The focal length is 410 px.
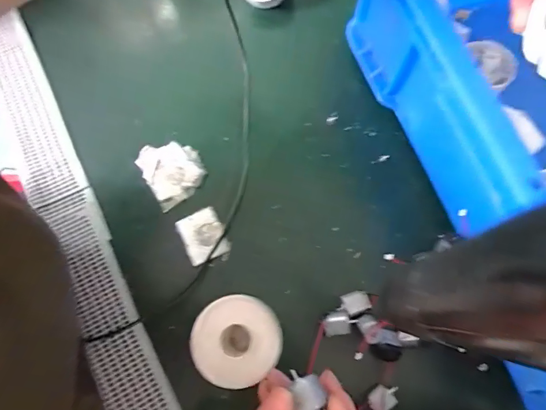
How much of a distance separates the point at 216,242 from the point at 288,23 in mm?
253

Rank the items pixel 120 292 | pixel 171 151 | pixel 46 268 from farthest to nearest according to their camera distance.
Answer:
pixel 171 151, pixel 120 292, pixel 46 268

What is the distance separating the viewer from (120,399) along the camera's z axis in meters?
0.342

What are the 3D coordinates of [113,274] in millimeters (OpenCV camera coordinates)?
(-144, 63, 373)

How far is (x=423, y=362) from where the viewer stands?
14.36 inches

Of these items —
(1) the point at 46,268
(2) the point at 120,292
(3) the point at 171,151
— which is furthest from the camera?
(3) the point at 171,151

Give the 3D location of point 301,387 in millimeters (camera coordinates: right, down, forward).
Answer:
(15, 93, 209)

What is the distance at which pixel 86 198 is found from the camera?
39.2cm

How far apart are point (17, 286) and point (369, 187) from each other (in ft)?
0.964

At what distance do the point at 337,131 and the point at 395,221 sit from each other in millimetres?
106

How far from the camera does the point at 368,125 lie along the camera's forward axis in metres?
0.412

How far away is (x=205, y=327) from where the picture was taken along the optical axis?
30.0 centimetres

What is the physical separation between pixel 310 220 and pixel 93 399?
263 millimetres

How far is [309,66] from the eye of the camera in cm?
43.3

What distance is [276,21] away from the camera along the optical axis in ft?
1.483

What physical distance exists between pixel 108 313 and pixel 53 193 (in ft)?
0.420

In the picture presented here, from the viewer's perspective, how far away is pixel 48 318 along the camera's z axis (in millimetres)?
272

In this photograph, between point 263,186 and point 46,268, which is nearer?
point 46,268

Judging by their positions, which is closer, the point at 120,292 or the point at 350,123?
the point at 120,292

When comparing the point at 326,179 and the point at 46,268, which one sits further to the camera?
the point at 326,179

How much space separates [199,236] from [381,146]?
19.7cm

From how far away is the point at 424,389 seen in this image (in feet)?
1.171

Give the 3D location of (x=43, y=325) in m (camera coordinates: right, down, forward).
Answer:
(-0.148, 0.078, 0.266)
